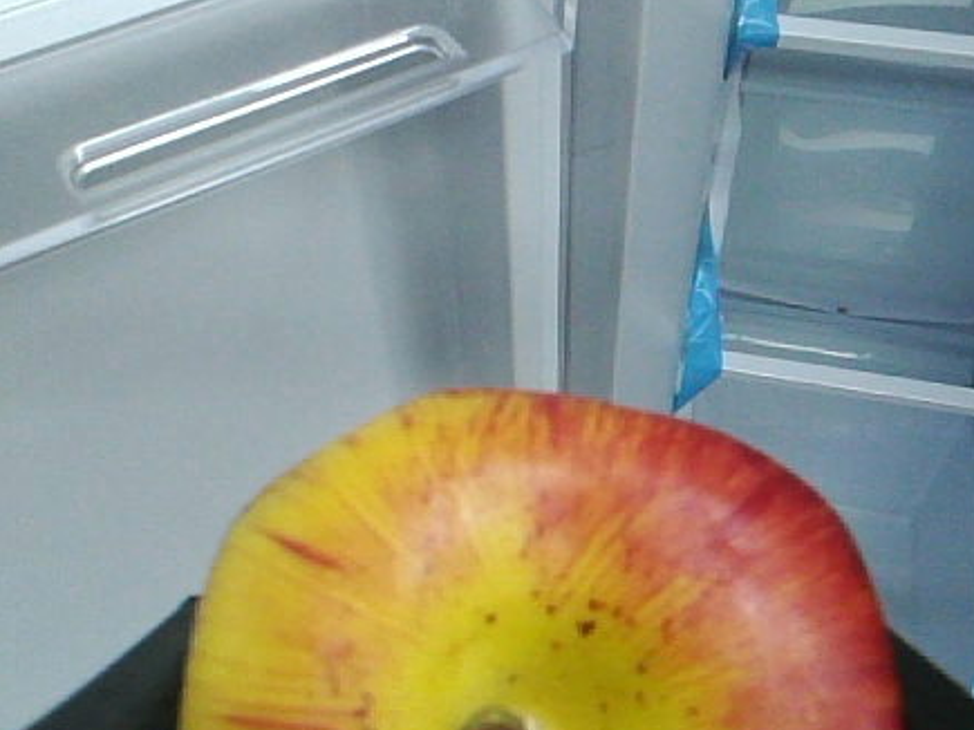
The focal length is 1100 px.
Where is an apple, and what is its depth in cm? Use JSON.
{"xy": [542, 704], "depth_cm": 9.0}
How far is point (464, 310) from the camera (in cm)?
38.7
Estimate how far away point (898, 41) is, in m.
0.536
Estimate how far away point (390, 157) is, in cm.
33.2
